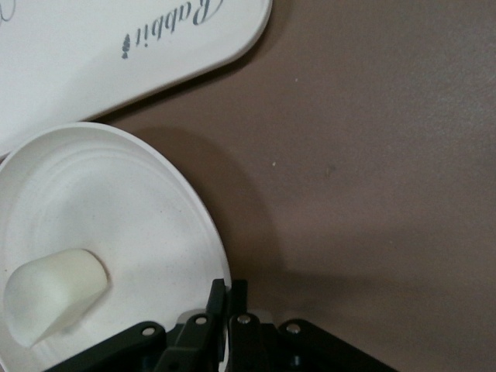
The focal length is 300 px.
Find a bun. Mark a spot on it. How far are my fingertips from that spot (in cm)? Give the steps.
Where the fingertips would meet: at (230, 296), depth ≈ 16.4 cm
Bun: at (55, 291), depth ≈ 17.3 cm
Ahead = object depth − fingertip depth = 17.3 − 16.4 = 0.9 cm
Right of the fingertips ≈ -10.3 cm
Down from the fingertips ≈ 0.1 cm
Distance = √(ahead² + right² + down²) = √(0.9² + (-10.3)² + 0.1²) = 10.3 cm
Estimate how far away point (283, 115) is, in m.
0.17
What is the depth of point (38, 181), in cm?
20.3
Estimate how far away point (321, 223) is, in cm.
15.8
